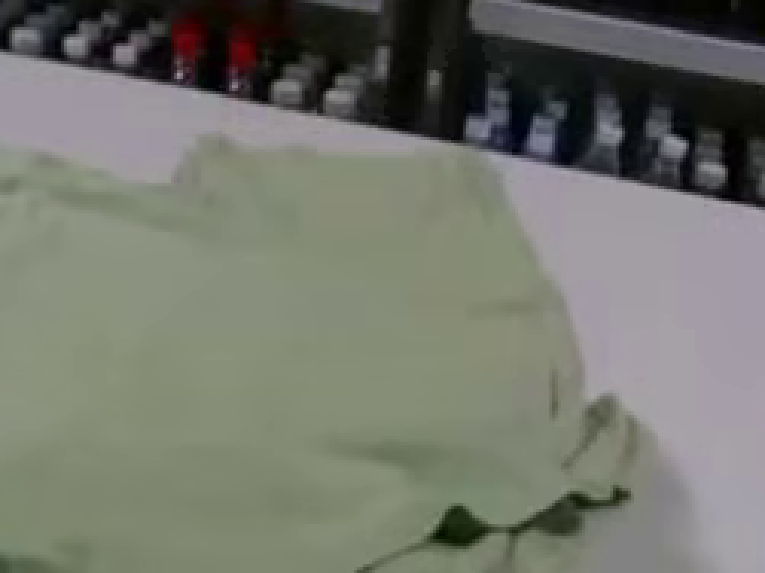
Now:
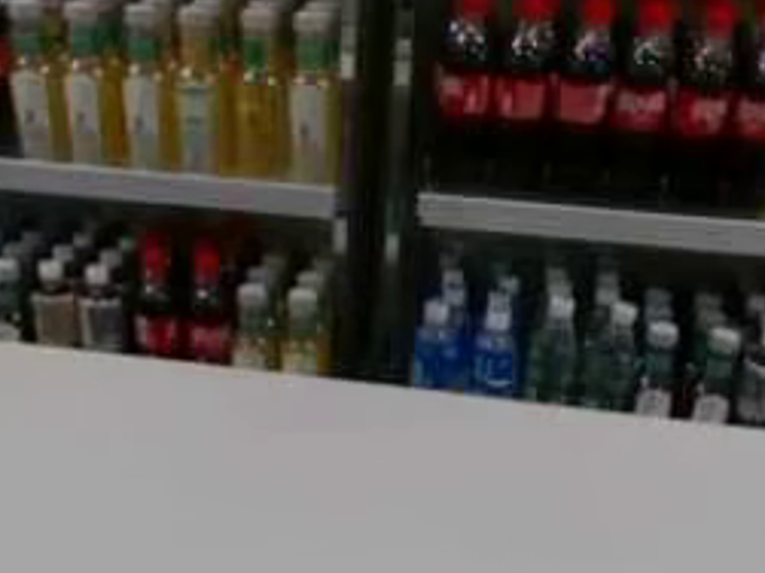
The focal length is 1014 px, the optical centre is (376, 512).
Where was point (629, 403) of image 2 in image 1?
hidden
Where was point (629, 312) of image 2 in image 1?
[678, 147]
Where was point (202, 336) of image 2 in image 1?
hidden
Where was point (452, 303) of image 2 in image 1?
[495, 122]
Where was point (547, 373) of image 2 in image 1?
hidden
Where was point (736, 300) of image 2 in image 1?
out of view
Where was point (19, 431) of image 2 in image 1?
[45, 139]
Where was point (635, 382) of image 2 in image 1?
hidden
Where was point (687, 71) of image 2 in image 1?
out of view
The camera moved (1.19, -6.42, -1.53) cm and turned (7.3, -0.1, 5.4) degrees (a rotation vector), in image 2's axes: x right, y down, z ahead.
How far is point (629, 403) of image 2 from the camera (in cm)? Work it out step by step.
Same point in image 1: hidden, so can't triangulate
Estimated depth ≈ 138.9 cm
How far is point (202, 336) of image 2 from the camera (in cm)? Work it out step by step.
Same point in image 1: hidden, so can't triangulate
Estimated depth ≈ 141.4 cm
